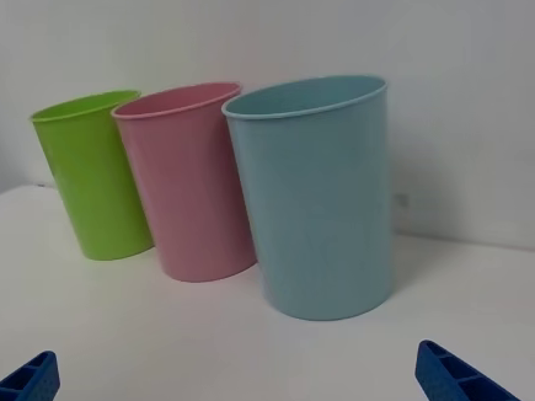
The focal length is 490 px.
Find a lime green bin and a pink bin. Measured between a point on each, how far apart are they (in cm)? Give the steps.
Lime green bin: at (94, 172), depth ≈ 67.2 cm
Pink bin: at (190, 182), depth ≈ 56.5 cm
Offset across the image ≈ 14.5 cm
Depth offset = 67.2 - 56.5 = 10.7 cm
Straight-line distance = sqrt(offset across the image^2 + depth offset^2) = sqrt(14.5^2 + 10.7^2) = 18.0 cm
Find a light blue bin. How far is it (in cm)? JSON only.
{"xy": [317, 192], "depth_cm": 44.6}
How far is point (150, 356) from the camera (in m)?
0.506
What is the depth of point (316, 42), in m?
0.595
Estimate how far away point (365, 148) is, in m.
0.437
